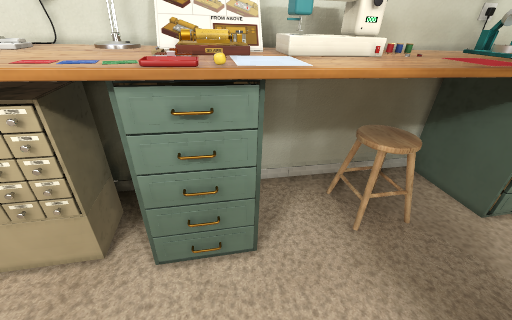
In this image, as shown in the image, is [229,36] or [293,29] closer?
[229,36]

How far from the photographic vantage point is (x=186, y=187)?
32.38 inches

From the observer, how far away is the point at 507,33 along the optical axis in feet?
4.70

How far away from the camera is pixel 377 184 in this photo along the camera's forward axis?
5.200 ft

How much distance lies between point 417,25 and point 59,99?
5.589 ft

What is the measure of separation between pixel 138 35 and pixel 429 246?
167.9 centimetres

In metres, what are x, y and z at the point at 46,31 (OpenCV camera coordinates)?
(-0.882, -0.541, 1.005)

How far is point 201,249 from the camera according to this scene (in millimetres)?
986

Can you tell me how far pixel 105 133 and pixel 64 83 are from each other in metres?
0.43

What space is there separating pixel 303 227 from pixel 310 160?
531 millimetres

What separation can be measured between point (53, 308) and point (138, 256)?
304mm

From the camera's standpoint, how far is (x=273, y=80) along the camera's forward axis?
129.6 centimetres

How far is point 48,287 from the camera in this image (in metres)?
0.92

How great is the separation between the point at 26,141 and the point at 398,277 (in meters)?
1.43

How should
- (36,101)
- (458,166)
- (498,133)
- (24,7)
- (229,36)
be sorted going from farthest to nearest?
(458,166) > (498,133) > (24,7) > (229,36) > (36,101)

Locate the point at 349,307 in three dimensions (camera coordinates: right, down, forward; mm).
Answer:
(347, 548, 886)

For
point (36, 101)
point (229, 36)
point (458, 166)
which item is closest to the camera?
point (36, 101)

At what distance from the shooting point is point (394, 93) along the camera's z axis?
148.5 centimetres

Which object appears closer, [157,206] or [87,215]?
[157,206]

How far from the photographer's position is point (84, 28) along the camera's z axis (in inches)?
40.35

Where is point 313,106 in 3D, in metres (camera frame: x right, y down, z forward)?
(0.342, -0.318, 1.419)

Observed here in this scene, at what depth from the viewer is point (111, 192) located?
1.15 metres
